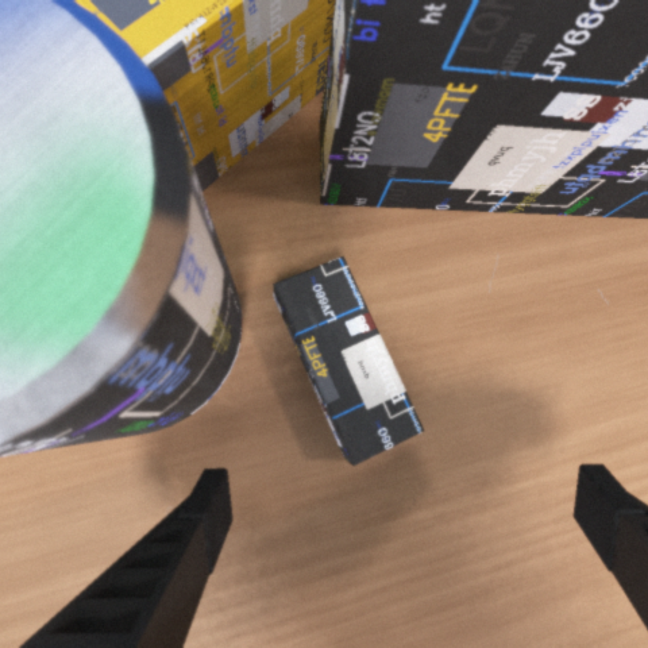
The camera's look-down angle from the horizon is 78°.
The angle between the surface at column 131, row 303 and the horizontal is 45°.
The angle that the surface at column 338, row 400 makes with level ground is 0°.
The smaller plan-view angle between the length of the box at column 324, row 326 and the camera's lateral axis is 66°.
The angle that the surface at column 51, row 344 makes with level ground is 0°.
